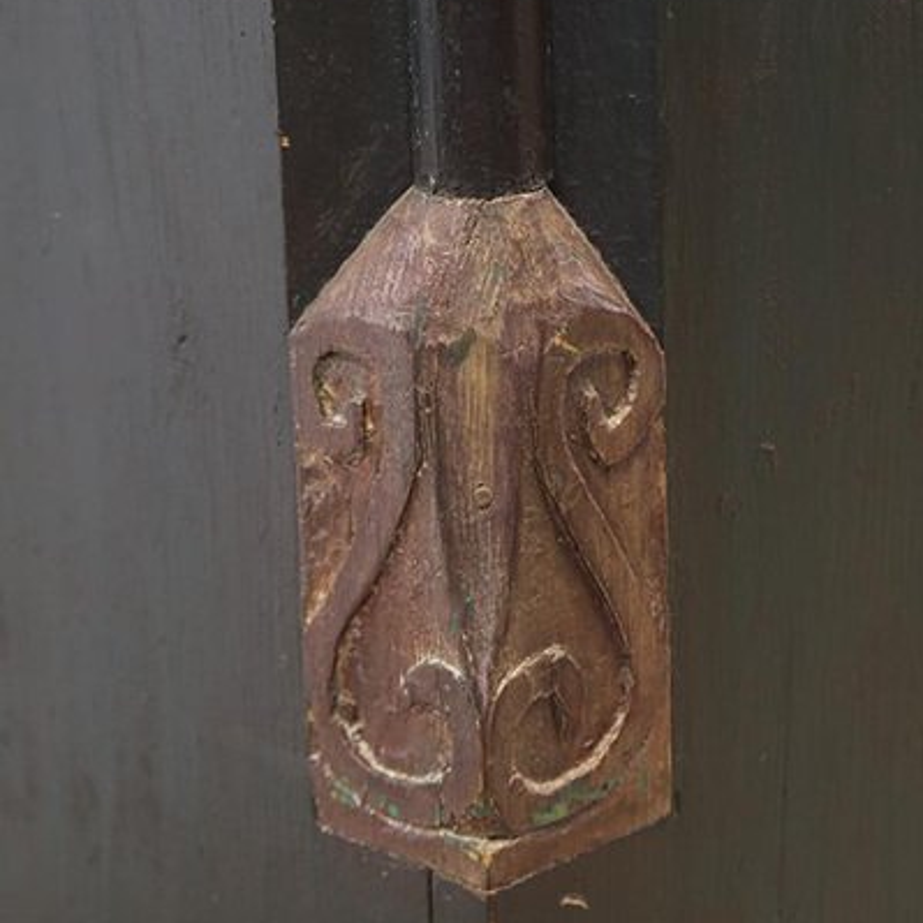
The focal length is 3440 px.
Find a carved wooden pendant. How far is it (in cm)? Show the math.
Location: (480, 542)
Edge pixels: (466, 202), (493, 889)
Size in pixels = √((493 - 466)² + (889 - 202)²) = 688 px
True size ≈ 12.5 cm
Depth = focal length · true size / size in pixels = 3440 · 12.5 / 688 = 62.5 cm
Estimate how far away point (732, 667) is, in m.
0.686
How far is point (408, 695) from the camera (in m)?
0.630
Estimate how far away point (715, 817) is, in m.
0.694
